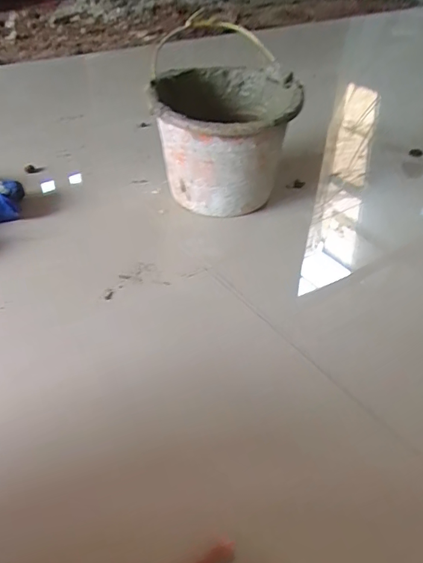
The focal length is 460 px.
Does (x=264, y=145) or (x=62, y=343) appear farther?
(x=264, y=145)

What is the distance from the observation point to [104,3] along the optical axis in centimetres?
194.0

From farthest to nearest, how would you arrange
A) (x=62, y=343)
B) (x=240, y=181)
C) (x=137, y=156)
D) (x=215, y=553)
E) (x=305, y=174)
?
(x=137, y=156), (x=305, y=174), (x=240, y=181), (x=62, y=343), (x=215, y=553)

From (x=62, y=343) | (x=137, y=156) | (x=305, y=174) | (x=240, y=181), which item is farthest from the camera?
(x=137, y=156)

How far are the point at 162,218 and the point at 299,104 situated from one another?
0.293 metres

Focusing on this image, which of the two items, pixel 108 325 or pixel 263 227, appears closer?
pixel 108 325

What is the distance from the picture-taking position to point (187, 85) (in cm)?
81.4

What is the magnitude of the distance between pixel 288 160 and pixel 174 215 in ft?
0.866

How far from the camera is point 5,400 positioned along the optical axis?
0.542m

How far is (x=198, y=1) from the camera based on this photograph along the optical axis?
226.2cm

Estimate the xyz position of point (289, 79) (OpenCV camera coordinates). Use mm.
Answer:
(126, -327, 737)

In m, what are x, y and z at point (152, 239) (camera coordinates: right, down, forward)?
(-0.098, -0.070, 0.756)

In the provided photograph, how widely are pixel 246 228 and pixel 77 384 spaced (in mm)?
393

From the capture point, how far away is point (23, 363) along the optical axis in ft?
1.858

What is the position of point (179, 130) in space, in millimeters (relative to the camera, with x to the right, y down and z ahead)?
(-47, -223, 677)

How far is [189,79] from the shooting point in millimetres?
818

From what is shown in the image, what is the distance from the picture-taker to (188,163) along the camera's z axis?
72.1 cm

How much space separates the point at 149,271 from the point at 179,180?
0.183 m

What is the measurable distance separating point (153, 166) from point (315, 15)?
161.4 cm

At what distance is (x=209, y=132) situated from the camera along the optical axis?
0.645 metres

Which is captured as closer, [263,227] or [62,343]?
[62,343]

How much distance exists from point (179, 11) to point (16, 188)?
5.940ft

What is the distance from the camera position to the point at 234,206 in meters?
0.784
